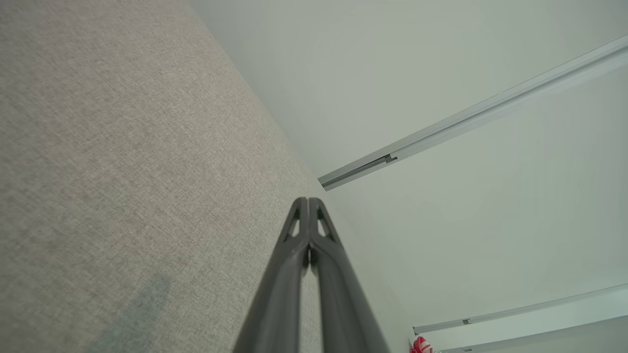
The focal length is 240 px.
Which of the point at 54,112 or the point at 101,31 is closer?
the point at 54,112

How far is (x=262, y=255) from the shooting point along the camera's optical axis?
20.4 centimetres

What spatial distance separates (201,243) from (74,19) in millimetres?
165

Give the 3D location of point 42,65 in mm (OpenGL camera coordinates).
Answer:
(-142, 57, -120)

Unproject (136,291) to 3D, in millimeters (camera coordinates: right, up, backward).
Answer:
(-89, -61, -121)

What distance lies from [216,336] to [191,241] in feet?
0.196

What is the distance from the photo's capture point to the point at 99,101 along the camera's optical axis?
14.0 cm

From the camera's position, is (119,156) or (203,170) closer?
(119,156)

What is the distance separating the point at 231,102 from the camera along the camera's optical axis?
0.842 ft

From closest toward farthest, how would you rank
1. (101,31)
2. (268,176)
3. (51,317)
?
(51,317) → (101,31) → (268,176)

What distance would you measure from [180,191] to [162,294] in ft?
0.204

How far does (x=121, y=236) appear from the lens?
0.125 meters

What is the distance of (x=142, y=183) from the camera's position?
0.469ft

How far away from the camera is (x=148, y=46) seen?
0.188 metres

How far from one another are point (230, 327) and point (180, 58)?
0.724 ft

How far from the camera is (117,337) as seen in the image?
10.9 centimetres

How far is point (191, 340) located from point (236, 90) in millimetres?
235

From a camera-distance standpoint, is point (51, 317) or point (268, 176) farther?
point (268, 176)

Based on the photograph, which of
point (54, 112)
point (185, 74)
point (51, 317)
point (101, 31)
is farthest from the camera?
point (185, 74)

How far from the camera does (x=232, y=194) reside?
0.201 meters

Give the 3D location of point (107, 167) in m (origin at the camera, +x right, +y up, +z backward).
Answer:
(-0.112, 0.002, -0.131)

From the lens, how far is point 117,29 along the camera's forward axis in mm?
169

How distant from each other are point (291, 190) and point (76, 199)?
196 mm
